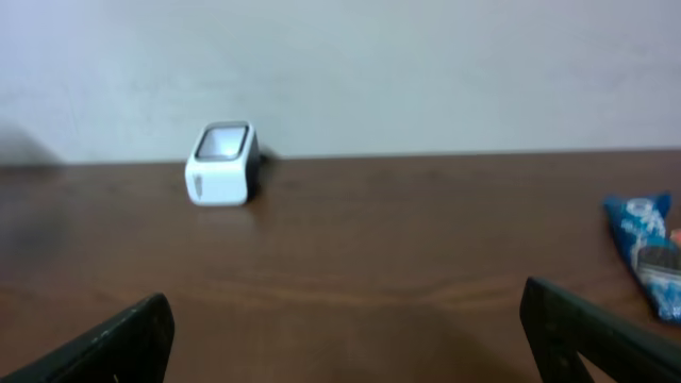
gap fingertips the blue packet = 37 cm.
